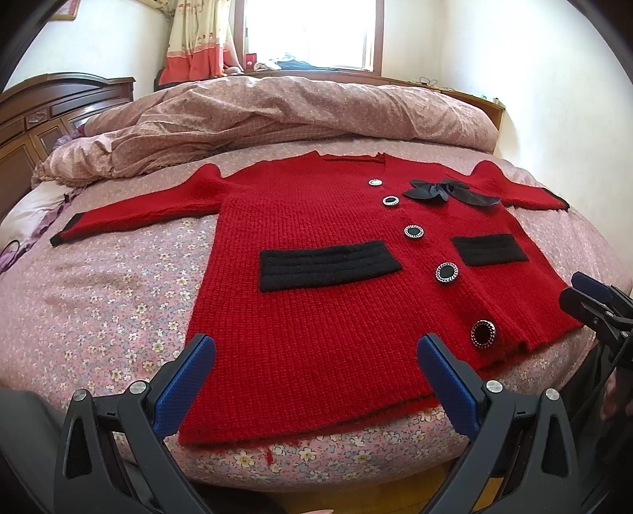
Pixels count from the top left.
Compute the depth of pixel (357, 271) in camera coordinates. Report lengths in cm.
20

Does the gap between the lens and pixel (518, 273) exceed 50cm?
nope

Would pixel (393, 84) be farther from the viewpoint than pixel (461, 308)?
yep

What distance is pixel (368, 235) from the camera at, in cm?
24

